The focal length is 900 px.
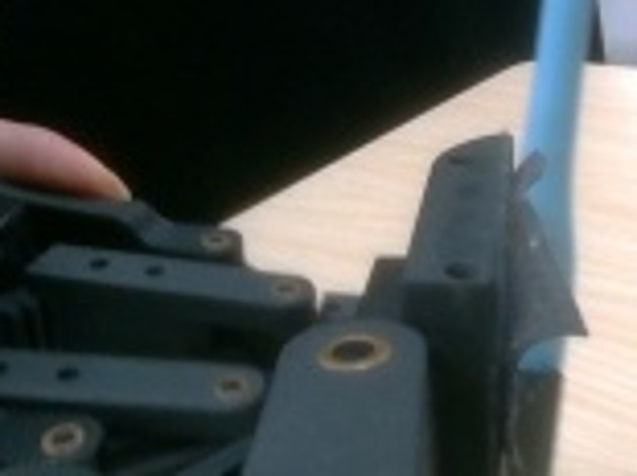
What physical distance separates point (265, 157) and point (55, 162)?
1.321 metres

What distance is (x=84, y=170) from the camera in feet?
0.640

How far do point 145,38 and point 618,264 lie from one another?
109.3cm

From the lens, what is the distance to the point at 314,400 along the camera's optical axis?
0.218 feet

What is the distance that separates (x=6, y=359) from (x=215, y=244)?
0.148ft

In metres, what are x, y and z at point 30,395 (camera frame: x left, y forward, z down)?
(0.038, 0.136, 0.021)

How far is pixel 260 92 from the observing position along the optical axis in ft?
4.858

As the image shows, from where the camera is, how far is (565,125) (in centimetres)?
9.9

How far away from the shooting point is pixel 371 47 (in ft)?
5.128

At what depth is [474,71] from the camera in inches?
61.73

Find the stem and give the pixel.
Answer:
(544, 43)

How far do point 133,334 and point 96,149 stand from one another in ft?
4.054

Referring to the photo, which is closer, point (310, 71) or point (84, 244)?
point (84, 244)

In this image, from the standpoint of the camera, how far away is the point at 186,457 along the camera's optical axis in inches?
5.20

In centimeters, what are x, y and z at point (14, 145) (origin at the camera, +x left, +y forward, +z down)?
(5.8, 19.3, -1.9)

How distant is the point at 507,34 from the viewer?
61.21 inches

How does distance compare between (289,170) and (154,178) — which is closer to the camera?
(154,178)

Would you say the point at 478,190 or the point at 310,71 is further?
the point at 310,71
